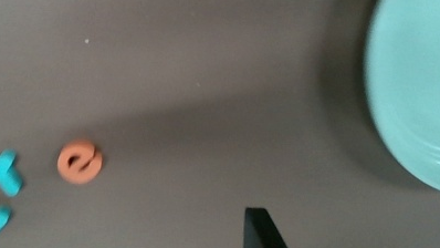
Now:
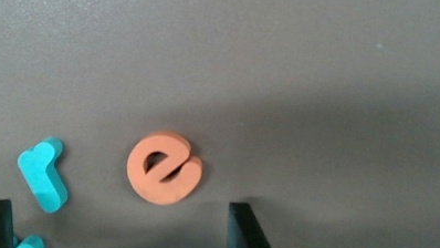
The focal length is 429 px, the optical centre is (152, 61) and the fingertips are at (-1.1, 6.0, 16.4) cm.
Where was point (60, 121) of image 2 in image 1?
[11, 137]
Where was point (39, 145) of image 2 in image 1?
[0, 157]
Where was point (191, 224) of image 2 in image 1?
[98, 191]
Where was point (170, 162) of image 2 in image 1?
[83, 160]
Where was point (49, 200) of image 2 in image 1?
[10, 189]
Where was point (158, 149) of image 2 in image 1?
[75, 154]
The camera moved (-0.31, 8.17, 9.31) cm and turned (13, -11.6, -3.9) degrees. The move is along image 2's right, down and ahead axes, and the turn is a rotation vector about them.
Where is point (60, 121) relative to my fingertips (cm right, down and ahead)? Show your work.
In image 1: (11, 137)
Lens distortion: small
Corrected for the turn = (11, 137) rotated by (-13, 11.6, 3.9) degrees = (89, 230)
Shift in y = 230 − 121 = 109 px
Pixels from centre = 230 − 61 = 169 px
Depth = (focal length × move down − pixels from centre × move ahead) ÷ shift = (429 × 8.17 − 169 × 9.31) ÷ 109 = (3504.93 − 1573.39) ÷ 109 = 1931.54 ÷ 109 = 17.7 cm
Right of the camera = (x − centre x) × depth ÷ focal length = (60 − 152) × 17.7 ÷ 429 = -3.8 cm
Down from the camera = (y − centre y) × depth ÷ focal length = (121 − 61) × 17.7 ÷ 429 = 2.5 cm
From the fingertips = (right, down, depth) − fingertips = (-3.8, 2.5, 17.7) − (-1.1, 6.0, 16.4) = (-2.7, -3.5, 1.3) cm
Would closing now pinch that exact spot? no
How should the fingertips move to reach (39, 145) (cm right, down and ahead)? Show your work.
In image 1: (0, 157)
Lens distortion: small
Corrected for the turn = (0, 157) rotated by (-13, 11.6, 3.9) degrees = (75, 250)
Shift in y = 250 − 145 = 105 px
Pixels from centre = 250 − 61 = 189 px
Depth = (focal length × move down − pixels from centre × move ahead) ÷ shift = (429 × 8.17 − 189 × 9.31) ÷ 105 = (3504.93 − 1759.59) ÷ 105 = 1745.34 ÷ 105 = 16.6 cm
Right of the camera = (x − centre x) × depth ÷ focal length = (39 − 152) × 16.6 ÷ 429 = -4.4 cm
Down from the camera = (y − centre y) × depth ÷ focal length = (145 − 61) × 16.6 ÷ 429 = 3.3 cm
From the fingertips = (right, down, depth) − fingertips = (-4.4, 3.3, 16.6) − (-1.1, 6.0, 16.4) = (-3.3, -2.7, 0.2) cm
Would closing now pinch that exact spot? no
